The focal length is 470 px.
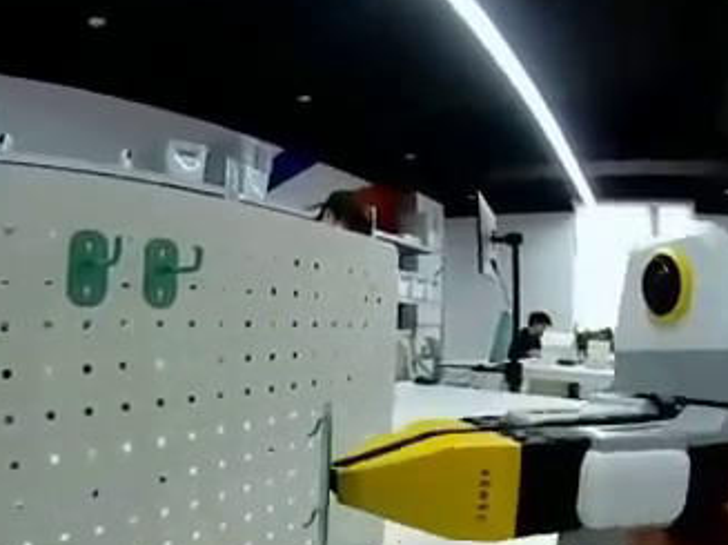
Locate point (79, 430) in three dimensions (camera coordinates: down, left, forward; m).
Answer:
(0.086, 0.164, 0.224)

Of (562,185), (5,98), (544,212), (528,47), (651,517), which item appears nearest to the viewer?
(651,517)

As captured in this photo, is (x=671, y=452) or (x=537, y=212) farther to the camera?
(x=537, y=212)

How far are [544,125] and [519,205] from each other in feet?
7.830

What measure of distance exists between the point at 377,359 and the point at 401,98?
341.4 cm

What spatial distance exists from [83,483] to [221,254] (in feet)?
0.597

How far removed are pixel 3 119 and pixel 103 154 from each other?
0.723 meters

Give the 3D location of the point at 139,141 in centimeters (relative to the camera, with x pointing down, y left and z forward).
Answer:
(-94.9, 145.4, 283.6)

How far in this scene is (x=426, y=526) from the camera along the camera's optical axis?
0.348ft

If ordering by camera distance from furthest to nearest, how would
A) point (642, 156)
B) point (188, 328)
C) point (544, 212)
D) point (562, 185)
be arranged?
point (544, 212), point (562, 185), point (642, 156), point (188, 328)

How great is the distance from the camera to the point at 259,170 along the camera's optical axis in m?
3.093

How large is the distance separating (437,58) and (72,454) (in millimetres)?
3330

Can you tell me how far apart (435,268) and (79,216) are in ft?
16.425

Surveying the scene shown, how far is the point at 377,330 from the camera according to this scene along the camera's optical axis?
0.493 metres

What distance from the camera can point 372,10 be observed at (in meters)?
2.505

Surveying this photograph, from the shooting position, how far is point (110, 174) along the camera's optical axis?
7.060 feet

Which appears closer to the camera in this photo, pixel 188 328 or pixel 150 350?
pixel 150 350

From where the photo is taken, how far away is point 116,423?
246 millimetres

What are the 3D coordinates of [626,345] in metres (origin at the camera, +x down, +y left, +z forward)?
(0.024, -0.108, 0.170)

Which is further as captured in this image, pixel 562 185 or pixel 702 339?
pixel 562 185

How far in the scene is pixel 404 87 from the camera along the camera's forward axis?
11.184 feet

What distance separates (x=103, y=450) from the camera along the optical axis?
9.27 inches

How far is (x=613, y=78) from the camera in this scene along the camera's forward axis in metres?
3.114
